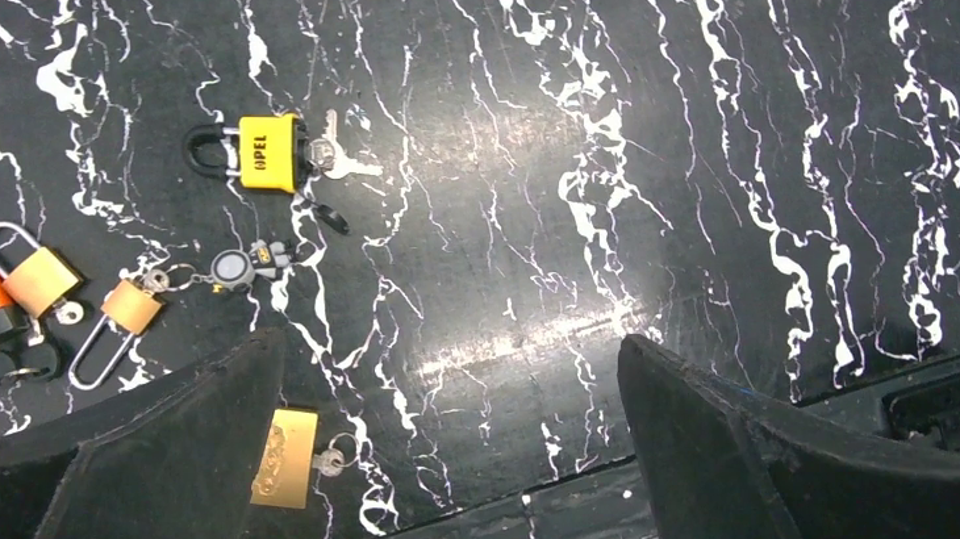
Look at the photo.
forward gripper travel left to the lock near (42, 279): 14.6 centimeters
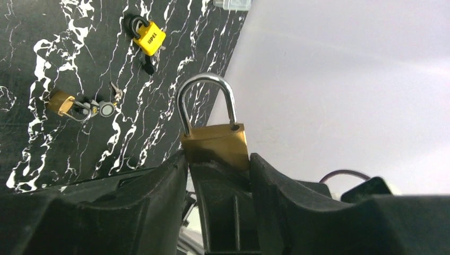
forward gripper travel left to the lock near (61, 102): 13.8 centimeters
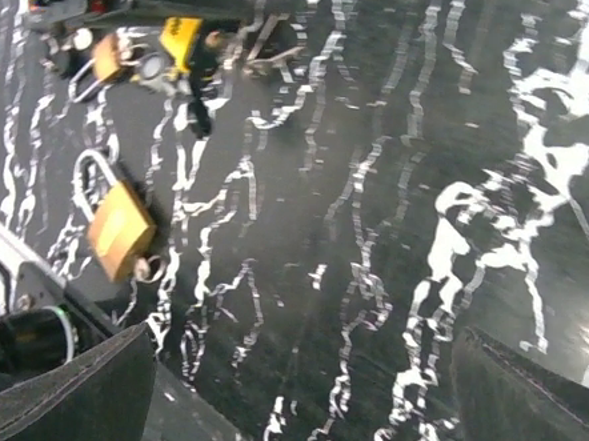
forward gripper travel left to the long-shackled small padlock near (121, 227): 22.3 centimeters
